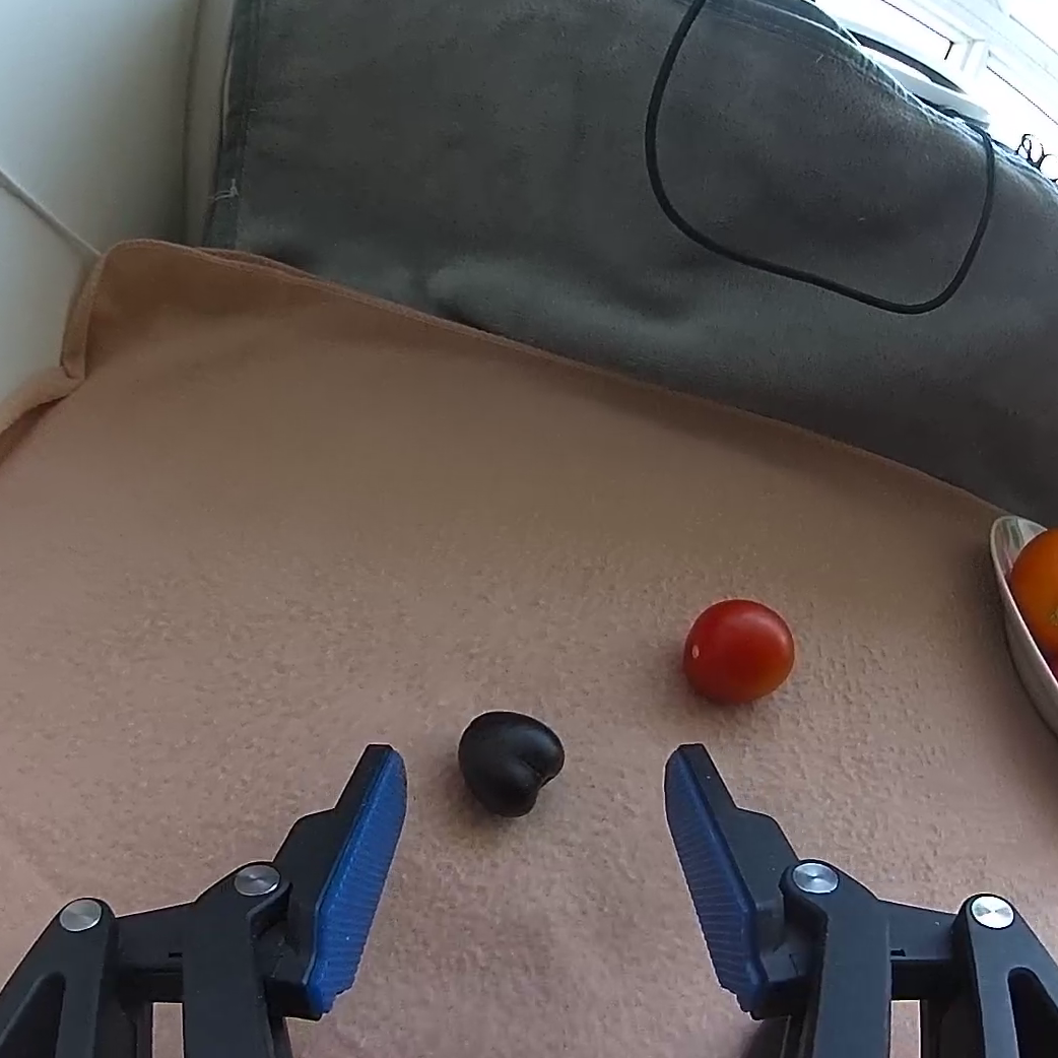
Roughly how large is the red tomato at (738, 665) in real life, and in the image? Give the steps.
Real span ≈ 3.1 cm
Endpoints: (735, 707), (743, 599)
Span in the image = sqrt((743 - 735)^2 + (707 - 599)^2) = 108 px
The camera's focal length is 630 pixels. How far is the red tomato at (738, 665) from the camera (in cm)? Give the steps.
Depth = focal length * real span / span in the image = 630 * 3.1 / 108 = 18.1 cm
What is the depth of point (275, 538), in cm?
17.4
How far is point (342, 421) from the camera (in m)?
0.215
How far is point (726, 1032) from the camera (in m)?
0.113
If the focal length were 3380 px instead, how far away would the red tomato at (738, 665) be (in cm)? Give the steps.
Depth = focal length * real span / span in the image = 3380 * 3.1 / 108 = 97.0 cm
